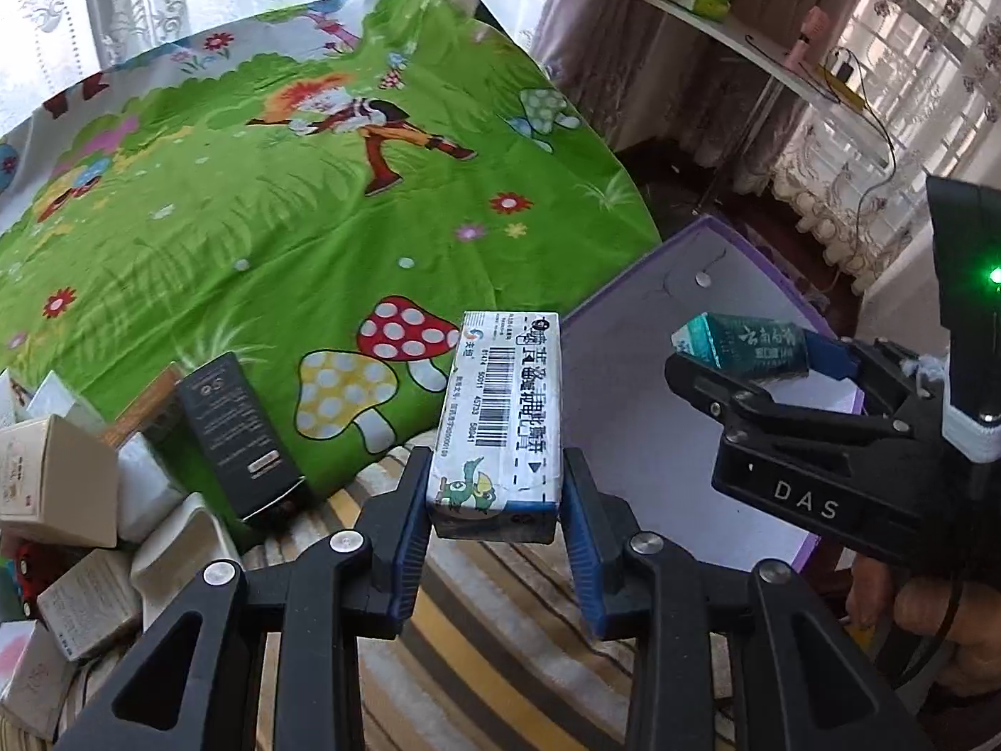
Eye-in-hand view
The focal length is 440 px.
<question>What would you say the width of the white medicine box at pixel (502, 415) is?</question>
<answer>approx. 32 millimetres</answer>
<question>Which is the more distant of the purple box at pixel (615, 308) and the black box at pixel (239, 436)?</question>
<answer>the purple box</answer>
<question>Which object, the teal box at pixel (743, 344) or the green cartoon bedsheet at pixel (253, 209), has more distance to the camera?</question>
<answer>the green cartoon bedsheet</answer>
